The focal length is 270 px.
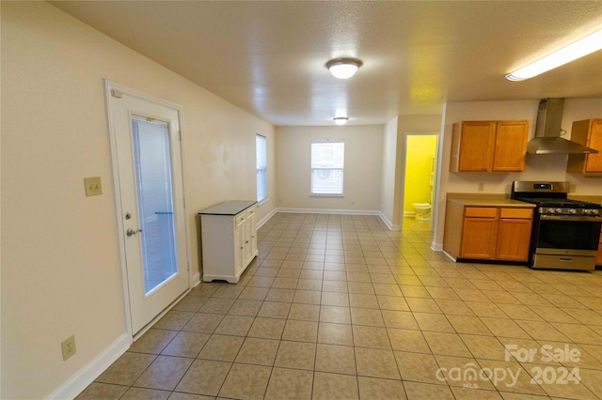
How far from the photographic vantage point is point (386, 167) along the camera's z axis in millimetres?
6852

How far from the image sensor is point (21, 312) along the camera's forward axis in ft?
4.92

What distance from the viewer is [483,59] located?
2461 millimetres

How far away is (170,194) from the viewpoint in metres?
2.88

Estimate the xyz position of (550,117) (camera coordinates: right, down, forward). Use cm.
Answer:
(362, -119, 395)

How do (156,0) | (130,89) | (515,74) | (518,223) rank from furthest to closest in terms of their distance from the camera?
(518,223) > (515,74) > (130,89) > (156,0)

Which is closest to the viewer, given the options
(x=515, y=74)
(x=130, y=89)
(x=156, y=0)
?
(x=156, y=0)

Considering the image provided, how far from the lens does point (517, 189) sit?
421 centimetres

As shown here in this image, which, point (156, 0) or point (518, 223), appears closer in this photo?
point (156, 0)

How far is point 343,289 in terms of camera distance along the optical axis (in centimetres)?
327

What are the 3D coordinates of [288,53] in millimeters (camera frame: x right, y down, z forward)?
(-108, -1257, 2322)

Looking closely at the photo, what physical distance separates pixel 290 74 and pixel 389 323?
272 centimetres

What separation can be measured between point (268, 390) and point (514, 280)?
3422 millimetres

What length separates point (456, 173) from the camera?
441 centimetres

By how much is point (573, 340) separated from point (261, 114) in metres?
5.34

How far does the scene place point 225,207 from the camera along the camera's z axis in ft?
12.1

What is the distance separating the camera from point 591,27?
189cm

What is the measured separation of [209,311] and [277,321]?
74 centimetres

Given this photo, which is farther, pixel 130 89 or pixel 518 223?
pixel 518 223

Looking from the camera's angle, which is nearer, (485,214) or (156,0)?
(156,0)

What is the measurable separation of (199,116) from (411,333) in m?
3.33

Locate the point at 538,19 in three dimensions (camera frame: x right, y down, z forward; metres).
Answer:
(1.55, -1.18, 1.77)

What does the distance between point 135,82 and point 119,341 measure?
215cm
